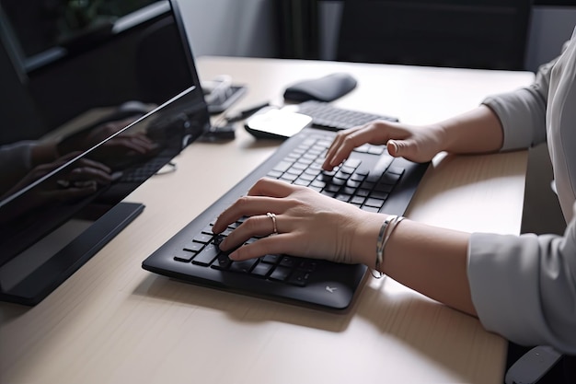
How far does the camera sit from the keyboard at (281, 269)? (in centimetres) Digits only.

89.9

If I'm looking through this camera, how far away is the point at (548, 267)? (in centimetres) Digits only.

82.4

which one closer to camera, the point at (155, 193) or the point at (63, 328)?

point at (63, 328)

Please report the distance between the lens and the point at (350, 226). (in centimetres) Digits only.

91.2

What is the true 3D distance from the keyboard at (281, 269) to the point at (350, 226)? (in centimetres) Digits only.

8.3

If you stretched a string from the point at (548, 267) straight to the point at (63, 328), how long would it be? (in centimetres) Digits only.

46.6

